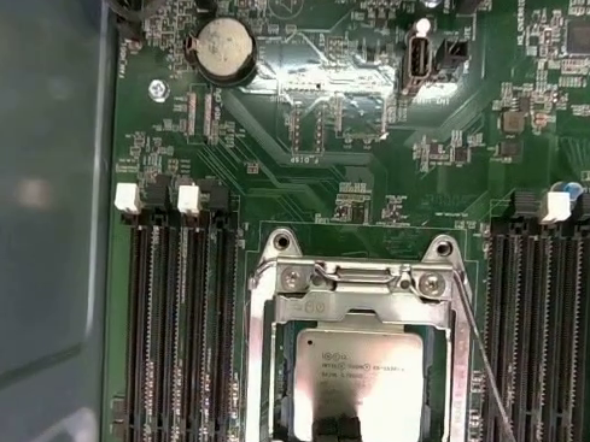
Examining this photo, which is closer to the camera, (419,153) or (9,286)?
(9,286)

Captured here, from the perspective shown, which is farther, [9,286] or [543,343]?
[543,343]

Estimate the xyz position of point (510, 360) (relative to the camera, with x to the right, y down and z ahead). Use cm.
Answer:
(7.3, 4.7, 16.0)

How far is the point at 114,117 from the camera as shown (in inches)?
6.85

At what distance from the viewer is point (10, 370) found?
0.119 meters

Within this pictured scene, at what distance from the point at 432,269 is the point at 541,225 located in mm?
37

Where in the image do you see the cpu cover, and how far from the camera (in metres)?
(264,376), 0.163 metres

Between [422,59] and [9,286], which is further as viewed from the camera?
[422,59]

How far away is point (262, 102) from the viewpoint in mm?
171

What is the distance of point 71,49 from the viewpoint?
0.489 feet

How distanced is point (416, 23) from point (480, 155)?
0.160 ft

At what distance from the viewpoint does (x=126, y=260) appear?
0.166 meters

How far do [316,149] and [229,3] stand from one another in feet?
0.202

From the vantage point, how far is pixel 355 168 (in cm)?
16.8

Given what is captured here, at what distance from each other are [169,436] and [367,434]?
6.9cm

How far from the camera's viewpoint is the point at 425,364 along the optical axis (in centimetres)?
15.8

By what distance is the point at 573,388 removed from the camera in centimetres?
15.7

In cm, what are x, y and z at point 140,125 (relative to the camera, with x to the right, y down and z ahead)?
(-5.5, -3.4, 17.2)
